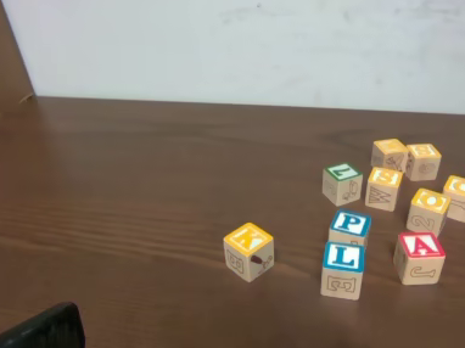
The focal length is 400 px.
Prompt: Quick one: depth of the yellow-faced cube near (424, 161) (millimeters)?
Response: 422 millimeters

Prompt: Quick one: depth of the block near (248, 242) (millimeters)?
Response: 314 millimeters

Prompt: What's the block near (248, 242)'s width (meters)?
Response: 0.045 meters

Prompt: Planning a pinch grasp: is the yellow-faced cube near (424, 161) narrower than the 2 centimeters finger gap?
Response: no

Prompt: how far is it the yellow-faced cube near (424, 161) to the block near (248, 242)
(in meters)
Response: 0.222 meters

